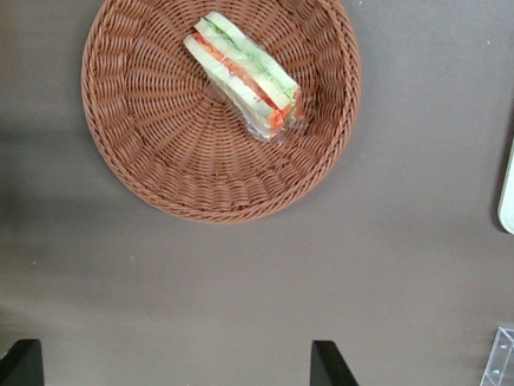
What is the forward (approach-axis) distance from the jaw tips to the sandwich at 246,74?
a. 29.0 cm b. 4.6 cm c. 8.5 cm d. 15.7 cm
a. 29.0 cm

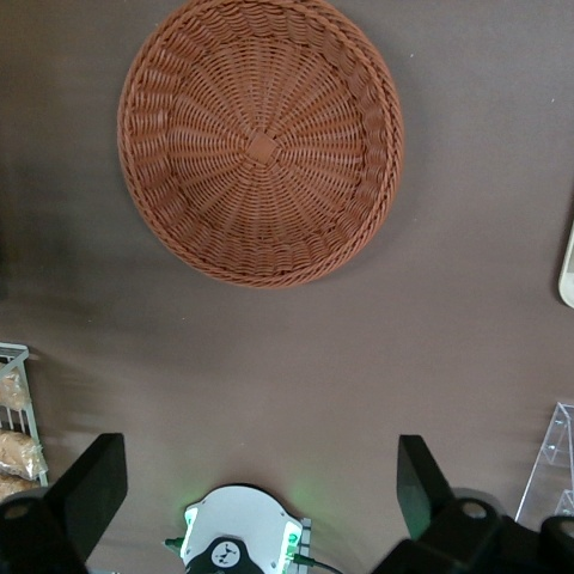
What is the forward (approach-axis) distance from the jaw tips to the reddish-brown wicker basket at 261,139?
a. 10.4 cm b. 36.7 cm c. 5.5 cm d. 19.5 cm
b. 36.7 cm

